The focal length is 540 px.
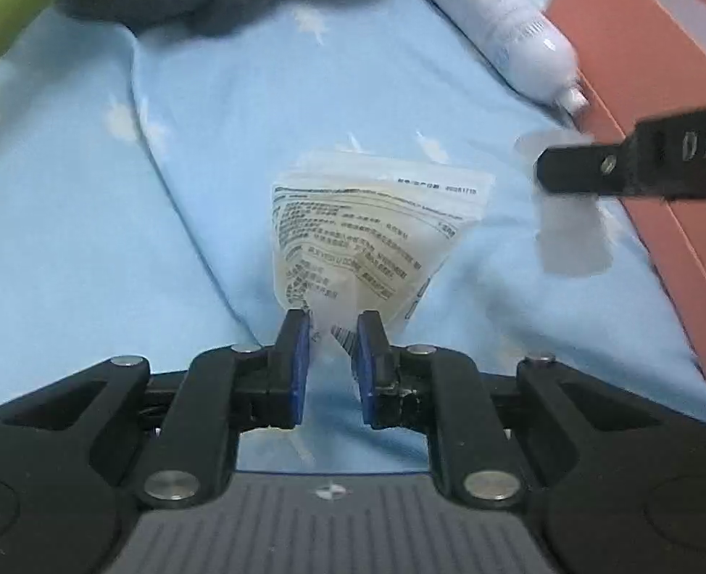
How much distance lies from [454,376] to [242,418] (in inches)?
1.58

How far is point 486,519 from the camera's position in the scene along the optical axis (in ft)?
0.193

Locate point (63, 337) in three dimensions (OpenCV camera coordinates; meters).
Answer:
(-0.114, 0.024, 0.195)

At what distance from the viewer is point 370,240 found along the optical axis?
6.24 inches

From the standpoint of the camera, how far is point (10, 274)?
198 millimetres

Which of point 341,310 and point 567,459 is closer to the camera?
point 567,459

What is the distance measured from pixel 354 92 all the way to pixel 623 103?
0.199 metres

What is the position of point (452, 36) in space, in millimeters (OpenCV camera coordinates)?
(83, -199, 401)

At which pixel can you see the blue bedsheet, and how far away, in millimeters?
(60, 207), 221 millimeters

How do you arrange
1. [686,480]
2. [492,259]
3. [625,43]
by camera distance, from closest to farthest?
[686,480] < [492,259] < [625,43]

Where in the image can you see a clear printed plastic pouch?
(372,243)

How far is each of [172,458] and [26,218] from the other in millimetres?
194

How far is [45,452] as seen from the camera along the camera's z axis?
0.210 feet

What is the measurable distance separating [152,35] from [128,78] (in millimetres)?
43

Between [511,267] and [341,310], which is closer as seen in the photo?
[341,310]

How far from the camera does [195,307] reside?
0.223m

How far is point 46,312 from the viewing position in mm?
197

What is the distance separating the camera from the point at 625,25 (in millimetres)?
331

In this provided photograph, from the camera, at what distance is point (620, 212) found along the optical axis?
349 mm
